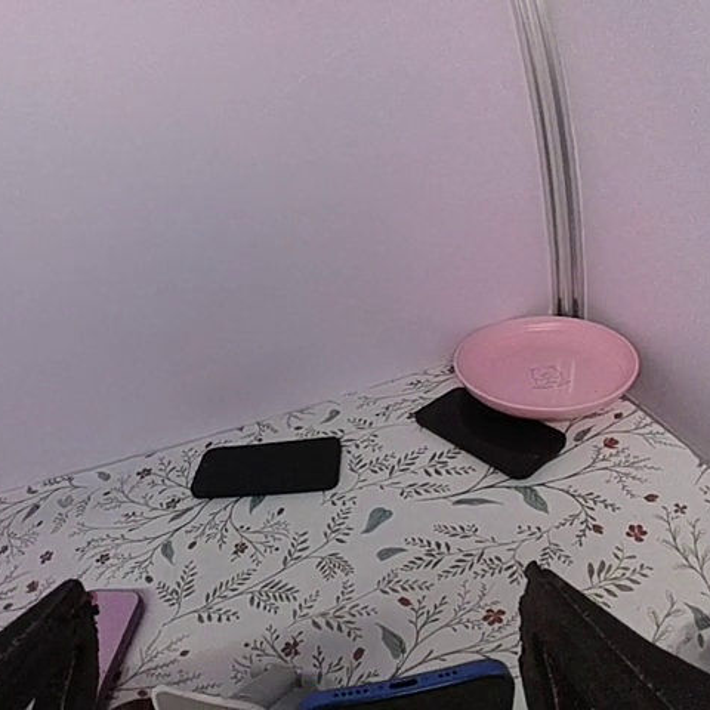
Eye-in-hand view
Should you shift left or right to be lined up with the blue-edged phone at <478, 684>?

right

Tell me the up/down offset of the blue-edged phone at <478, 684> relative to the end effector's line of sight in the wrist image. Answer in inches. Leave out the unit. Use signs: + is down.

2.2

